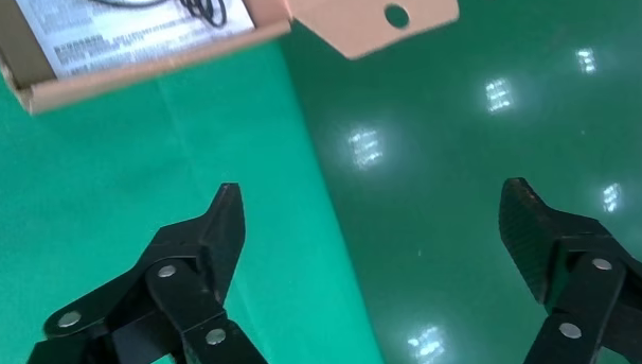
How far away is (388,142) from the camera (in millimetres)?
406

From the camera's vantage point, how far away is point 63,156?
28.0 centimetres

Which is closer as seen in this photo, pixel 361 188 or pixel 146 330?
pixel 146 330

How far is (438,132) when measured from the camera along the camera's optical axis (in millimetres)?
437

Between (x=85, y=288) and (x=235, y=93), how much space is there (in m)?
0.16

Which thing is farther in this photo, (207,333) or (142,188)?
(142,188)

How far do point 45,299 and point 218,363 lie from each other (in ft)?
0.79

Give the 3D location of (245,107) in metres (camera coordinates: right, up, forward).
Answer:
(-0.055, 0.054, 0.339)

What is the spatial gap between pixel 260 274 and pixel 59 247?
0.13 m

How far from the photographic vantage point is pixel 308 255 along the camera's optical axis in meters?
0.36

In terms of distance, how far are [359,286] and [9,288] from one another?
9.52 inches

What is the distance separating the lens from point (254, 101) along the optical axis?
0.34 meters

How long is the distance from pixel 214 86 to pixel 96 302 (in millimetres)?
248

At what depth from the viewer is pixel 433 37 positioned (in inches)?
17.10

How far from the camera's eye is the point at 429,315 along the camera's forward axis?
1.400 ft

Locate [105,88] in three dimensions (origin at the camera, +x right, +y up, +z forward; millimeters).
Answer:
(-130, 56, 284)

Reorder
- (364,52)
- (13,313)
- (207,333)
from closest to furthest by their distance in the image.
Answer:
(207,333)
(13,313)
(364,52)

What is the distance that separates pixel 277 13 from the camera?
0.34 meters

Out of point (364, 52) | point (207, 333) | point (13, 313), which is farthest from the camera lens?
point (364, 52)

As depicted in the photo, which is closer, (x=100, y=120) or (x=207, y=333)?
(x=207, y=333)

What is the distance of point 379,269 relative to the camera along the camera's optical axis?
39.9 cm

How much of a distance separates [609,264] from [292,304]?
0.28 metres

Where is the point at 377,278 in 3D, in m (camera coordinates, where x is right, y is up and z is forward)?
(0.049, -0.083, 0.397)
